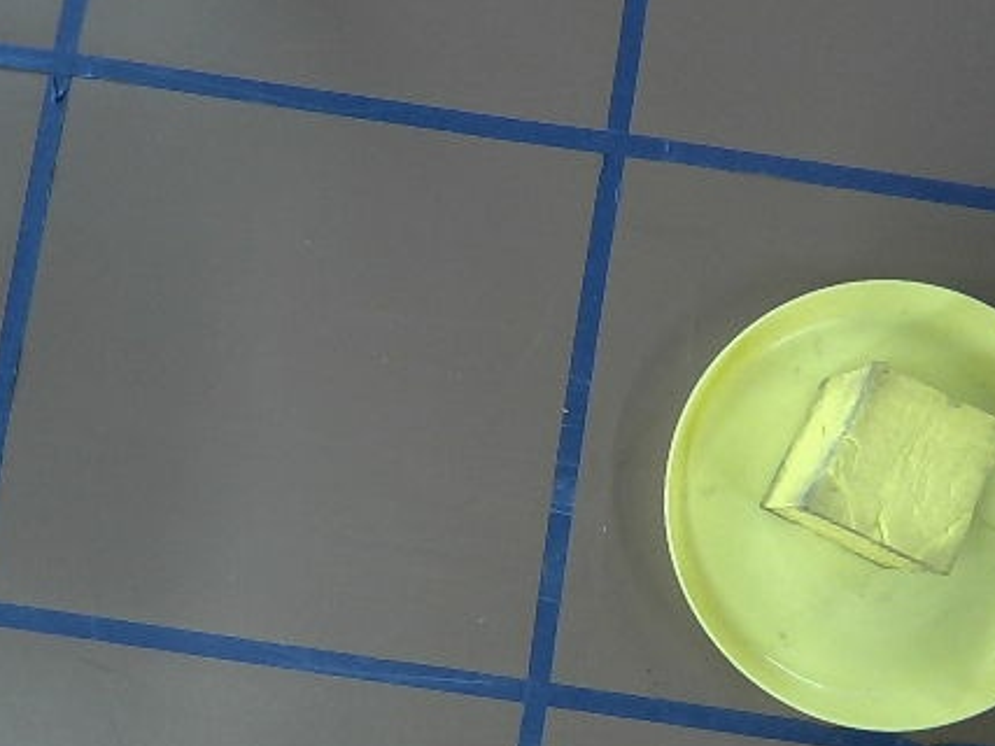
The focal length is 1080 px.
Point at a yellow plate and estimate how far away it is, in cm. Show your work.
Pixel: (861, 644)
Edges: (887, 280), (887, 728)
Apparent span = 728 - 280 = 448 px
True span ~ 18.4 cm
Depth = focal length * true span / apparent span = 1080 * 18.4 / 448 = 44.4 cm
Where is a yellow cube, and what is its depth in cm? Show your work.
Pixel: (886, 469)
Edges: (805, 427), (972, 508)
Apparent span = sqrt((972 - 805)**2 + (508 - 427)**2) = 186 px
True span ~ 7.0 cm
Depth = focal length * true span / apparent span = 1080 * 7.0 / 186 = 40.6 cm
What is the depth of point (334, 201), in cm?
46.0
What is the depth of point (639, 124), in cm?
46.4
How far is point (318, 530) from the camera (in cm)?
45.3
